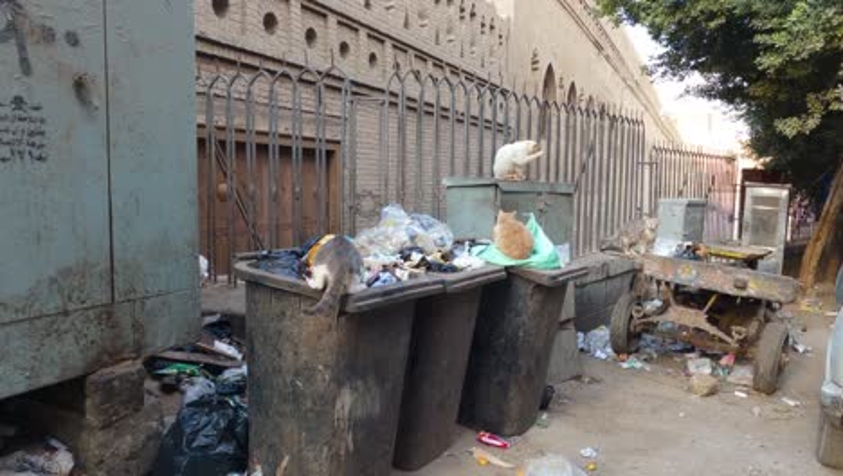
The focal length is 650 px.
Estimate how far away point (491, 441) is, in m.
4.332
